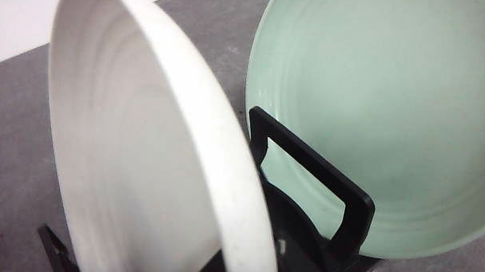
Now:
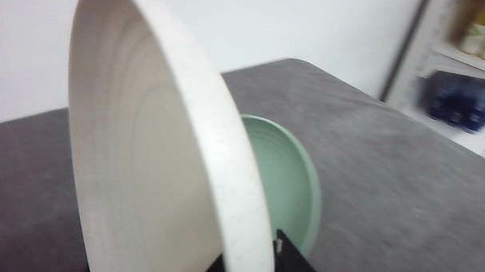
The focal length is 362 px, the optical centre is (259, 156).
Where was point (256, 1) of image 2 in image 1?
out of view
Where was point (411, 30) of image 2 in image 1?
out of view
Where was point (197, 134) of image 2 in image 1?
moved
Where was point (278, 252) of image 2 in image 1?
on the gripper
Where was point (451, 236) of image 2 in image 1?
out of view
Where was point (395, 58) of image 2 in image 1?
out of view
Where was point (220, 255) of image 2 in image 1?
on the gripper
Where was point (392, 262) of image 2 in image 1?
out of view
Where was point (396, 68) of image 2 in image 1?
out of view
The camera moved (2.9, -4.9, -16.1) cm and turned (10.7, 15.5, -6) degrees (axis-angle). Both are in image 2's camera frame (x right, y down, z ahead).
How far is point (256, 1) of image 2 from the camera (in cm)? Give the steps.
Same point in image 1: out of view, so can't triangulate
Depth by eye: about 81.9 cm
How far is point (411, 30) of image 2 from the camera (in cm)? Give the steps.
Same point in image 1: out of view, so can't triangulate
Depth by eye: about 126.4 cm
